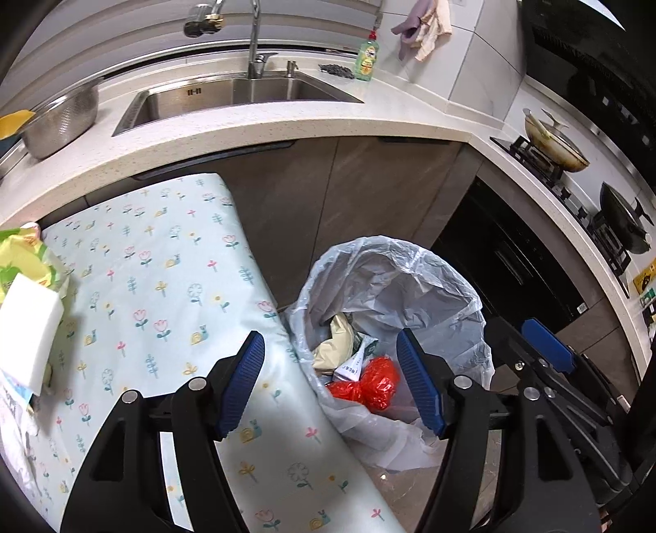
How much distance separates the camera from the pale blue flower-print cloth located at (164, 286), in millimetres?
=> about 224 mm
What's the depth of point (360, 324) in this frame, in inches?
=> about 18 in
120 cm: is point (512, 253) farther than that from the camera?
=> nope
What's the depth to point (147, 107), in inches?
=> about 19 in
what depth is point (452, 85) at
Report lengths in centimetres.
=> about 62 cm
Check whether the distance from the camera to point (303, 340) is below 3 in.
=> nope
